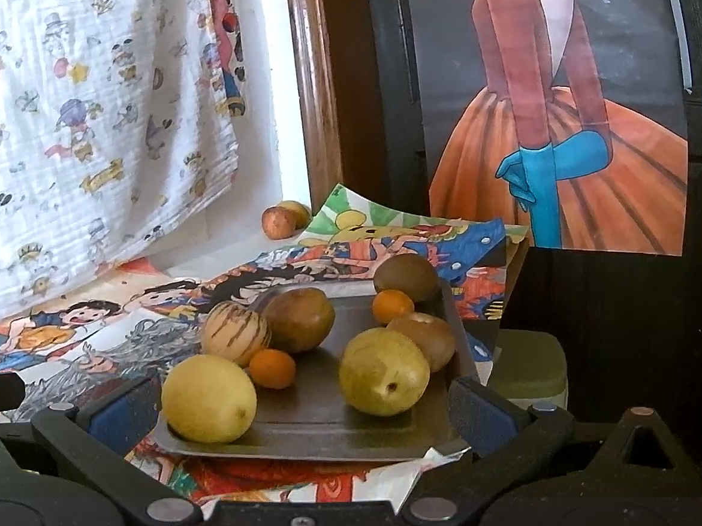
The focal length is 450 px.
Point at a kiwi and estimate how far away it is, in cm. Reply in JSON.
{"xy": [409, 274], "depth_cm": 42.2}
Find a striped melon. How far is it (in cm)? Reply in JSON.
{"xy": [236, 331], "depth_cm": 31.9}
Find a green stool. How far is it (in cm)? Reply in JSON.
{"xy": [529, 372], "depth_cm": 73.2}
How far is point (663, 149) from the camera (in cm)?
65.6
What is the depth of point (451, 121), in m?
0.891
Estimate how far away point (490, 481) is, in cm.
6.1
